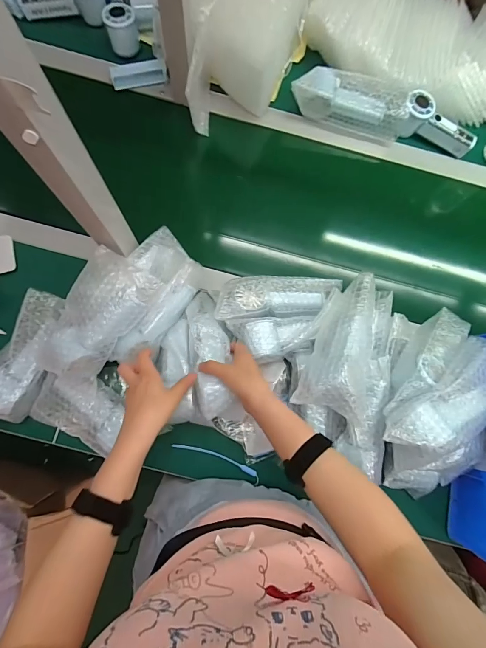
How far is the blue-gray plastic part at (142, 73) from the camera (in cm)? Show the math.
Endpoints: (111, 80), (166, 70)
Physical size ~ 10.5 cm
Size in pixels = sqrt((166 - 111)**2 + (80 - 70)**2) = 56 px
Focal length ~ 340 px
Depth = focal length * physical size / size in pixels = 340 * 10.5 / 56 = 63.8 cm
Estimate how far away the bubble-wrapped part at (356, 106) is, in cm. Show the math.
Endpoints: (291, 85), (406, 120)
Physical size ~ 22.6 cm
Size in pixels = sqrt((406 - 291)**2 + (120 - 85)**2) = 120 px
Depth = focal length * physical size / size in pixels = 340 * 22.6 / 120 = 64.0 cm
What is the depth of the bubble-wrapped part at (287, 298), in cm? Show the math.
Endpoints: (217, 299), (341, 289)
Physical size ~ 19.3 cm
Size in pixels = sqrt((341 - 217)**2 + (299 - 289)**2) = 124 px
Depth = focal length * physical size / size in pixels = 340 * 19.3 / 124 = 52.9 cm
